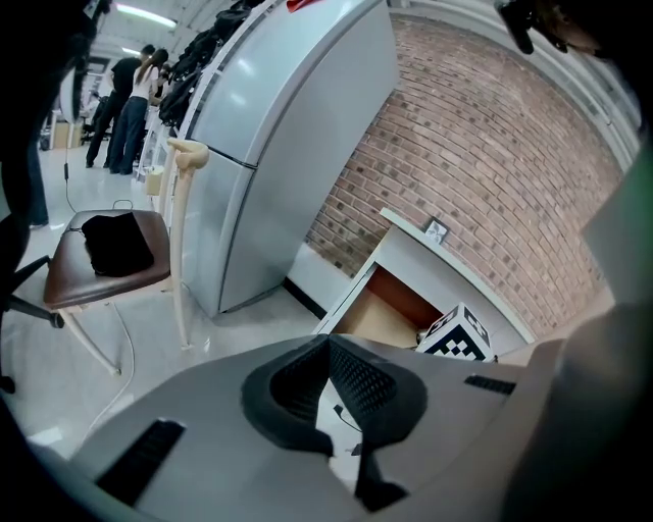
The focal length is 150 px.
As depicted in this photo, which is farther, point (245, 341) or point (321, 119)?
point (245, 341)

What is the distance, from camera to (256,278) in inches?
28.75

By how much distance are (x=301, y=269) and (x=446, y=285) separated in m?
0.857

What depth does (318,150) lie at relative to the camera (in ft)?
1.670

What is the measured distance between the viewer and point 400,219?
21.7cm

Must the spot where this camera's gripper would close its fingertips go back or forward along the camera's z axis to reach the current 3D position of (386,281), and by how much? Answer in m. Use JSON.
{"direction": "forward", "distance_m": 0.286}

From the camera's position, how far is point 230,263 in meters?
0.500

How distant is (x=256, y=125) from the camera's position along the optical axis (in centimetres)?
28.6

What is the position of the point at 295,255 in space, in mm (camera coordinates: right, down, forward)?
(-195, -33, 959)

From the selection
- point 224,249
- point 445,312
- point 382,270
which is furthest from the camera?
point 224,249

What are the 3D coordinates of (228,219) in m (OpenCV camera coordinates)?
(-0.282, -0.118, 0.392)

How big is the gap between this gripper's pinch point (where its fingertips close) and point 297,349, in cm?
3.7

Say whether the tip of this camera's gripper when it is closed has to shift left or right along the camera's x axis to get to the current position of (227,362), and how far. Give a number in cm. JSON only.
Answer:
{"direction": "left", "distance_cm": 5.8}

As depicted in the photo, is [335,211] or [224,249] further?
[335,211]

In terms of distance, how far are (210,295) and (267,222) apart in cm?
37.7

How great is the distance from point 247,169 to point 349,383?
462mm

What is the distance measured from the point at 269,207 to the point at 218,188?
180mm

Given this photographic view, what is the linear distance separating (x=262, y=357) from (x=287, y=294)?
0.986 meters

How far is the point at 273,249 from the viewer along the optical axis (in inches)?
27.78

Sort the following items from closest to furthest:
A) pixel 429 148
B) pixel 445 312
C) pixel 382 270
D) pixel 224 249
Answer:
1. pixel 445 312
2. pixel 382 270
3. pixel 224 249
4. pixel 429 148

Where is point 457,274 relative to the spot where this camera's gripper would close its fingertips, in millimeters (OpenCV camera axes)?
(232, -27, 122)

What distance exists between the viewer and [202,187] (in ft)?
1.326

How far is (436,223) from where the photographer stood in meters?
0.653

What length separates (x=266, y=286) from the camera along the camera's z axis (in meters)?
0.893

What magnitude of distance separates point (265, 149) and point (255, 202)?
0.529ft

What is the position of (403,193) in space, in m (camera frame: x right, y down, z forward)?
(0.394, -0.345, 0.703)

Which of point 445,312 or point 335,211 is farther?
point 335,211
